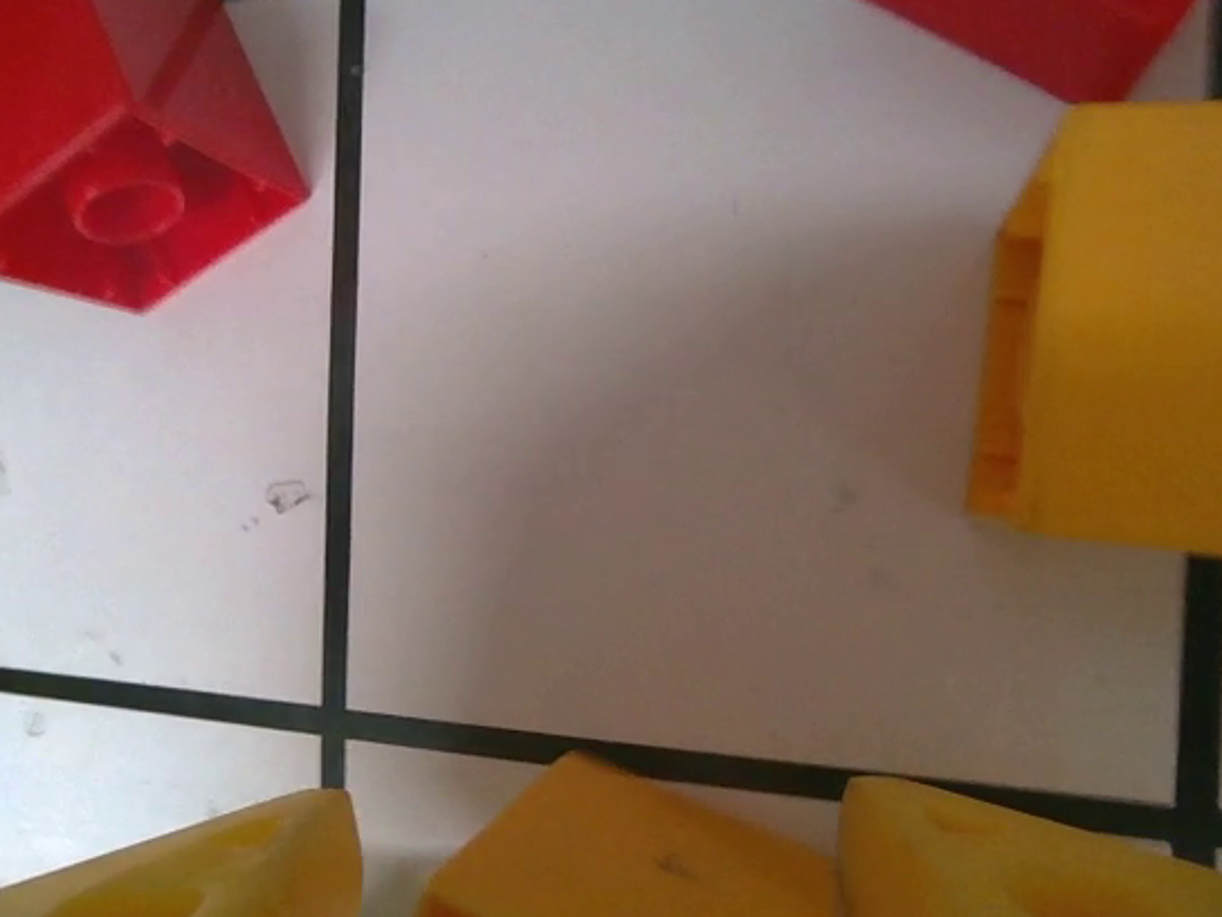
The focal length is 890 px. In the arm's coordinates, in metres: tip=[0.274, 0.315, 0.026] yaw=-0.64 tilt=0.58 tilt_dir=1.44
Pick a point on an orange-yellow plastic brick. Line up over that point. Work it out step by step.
Orange-yellow plastic brick: at (634, 902)
Spot straight below the gripper: (596, 833)
Gap right in the picture: about 0.009 m
Gap up in the picture: about 0.000 m
Picture right, in the arm's axes = (cos(yaw), sin(yaw)) = (cos(-0.64), sin(-0.64)) = (0.802, -0.597)
Picture up, in the arm's axes = (-sin(yaw), cos(yaw)) = (0.597, 0.802)
Move = gap right * picture right + gap up * picture up = 0.009 * (0.802, -0.597) + 0.000 * (0.597, 0.802) = (0.007, -0.005) m
Target = tip + move = (0.274, 0.315) + (0.007, -0.005) = (0.281, 0.310) m
Distance to move = sqrt(0.007^2 + (-0.005)^2) = 0.009 m
Lined up already (within 0.02 m)? 0.009 < 0.02, so yes
